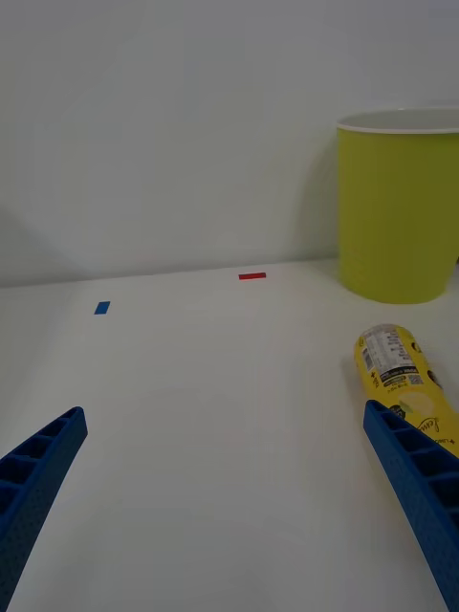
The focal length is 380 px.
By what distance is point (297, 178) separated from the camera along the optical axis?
1.939ft

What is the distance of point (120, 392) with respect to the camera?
418 mm

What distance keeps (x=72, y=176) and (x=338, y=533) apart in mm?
574

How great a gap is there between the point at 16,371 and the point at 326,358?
1.243 ft

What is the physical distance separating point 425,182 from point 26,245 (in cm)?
60.3

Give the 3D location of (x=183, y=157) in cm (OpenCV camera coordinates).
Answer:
(-6.8, -22.8, 56.7)

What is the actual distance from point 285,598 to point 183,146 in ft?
1.785

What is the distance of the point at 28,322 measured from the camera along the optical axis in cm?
56.5

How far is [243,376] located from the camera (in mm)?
427

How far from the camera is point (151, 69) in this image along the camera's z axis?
19.81 inches

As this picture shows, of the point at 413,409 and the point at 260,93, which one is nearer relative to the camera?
the point at 413,409

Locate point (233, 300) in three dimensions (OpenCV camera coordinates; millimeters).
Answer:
(9, -11, 571)

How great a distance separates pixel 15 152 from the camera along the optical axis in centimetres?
55.2

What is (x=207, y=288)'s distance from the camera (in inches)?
24.01

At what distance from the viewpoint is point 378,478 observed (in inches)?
12.21

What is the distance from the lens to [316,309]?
53.3cm

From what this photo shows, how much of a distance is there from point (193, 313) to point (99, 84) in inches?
13.38

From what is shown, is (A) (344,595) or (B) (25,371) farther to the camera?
(B) (25,371)

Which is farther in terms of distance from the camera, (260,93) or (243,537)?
(260,93)

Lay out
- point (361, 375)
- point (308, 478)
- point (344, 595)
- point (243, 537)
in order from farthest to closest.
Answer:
point (361, 375) > point (308, 478) > point (243, 537) > point (344, 595)

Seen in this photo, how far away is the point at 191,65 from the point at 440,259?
42.0 centimetres

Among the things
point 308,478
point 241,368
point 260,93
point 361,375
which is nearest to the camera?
point 308,478

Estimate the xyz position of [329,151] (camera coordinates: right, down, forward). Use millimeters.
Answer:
(155, -239, 571)
